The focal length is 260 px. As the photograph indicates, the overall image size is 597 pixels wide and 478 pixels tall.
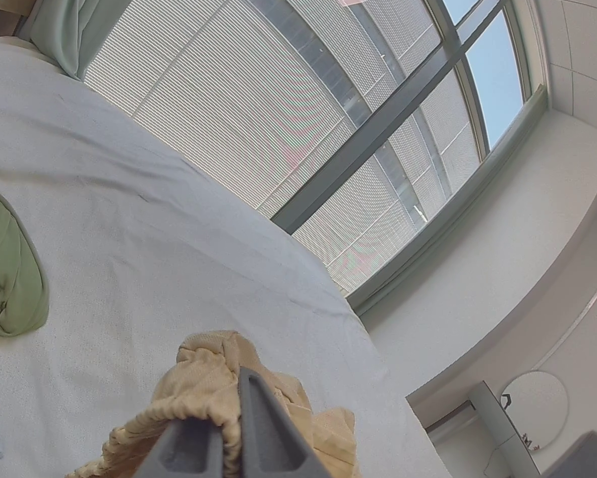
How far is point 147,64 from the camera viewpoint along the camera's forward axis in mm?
819

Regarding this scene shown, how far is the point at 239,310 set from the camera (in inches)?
18.97

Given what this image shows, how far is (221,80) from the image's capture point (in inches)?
39.91

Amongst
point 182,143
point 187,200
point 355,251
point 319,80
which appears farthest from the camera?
point 355,251

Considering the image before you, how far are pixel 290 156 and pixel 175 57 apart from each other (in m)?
0.77

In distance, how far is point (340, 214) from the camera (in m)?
1.70

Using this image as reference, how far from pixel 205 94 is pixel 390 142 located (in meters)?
1.09

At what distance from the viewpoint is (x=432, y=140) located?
170.6cm

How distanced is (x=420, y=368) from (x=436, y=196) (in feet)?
4.18

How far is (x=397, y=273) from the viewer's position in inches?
81.57

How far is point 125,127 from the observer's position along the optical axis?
2.213 ft

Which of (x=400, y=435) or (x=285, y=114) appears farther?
(x=285, y=114)

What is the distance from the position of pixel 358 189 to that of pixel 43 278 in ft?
5.33

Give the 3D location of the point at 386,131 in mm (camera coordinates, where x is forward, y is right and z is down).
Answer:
(1436, 516, -593)

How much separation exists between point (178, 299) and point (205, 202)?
490mm

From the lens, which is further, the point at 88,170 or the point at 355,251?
the point at 355,251

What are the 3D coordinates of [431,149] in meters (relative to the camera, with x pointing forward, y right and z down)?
(1.750, 0.949, -0.603)

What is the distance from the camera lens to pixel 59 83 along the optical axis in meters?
0.49

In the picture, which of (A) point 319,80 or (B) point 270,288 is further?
(A) point 319,80

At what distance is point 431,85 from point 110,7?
1647 millimetres

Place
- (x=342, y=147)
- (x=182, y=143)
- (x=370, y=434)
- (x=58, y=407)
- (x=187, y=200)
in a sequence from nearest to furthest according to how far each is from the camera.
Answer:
(x=58, y=407) → (x=370, y=434) → (x=187, y=200) → (x=182, y=143) → (x=342, y=147)

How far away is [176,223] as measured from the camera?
52.5 centimetres

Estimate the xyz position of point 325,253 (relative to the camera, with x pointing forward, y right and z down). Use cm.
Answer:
(184.0, 18.7, 9.6)
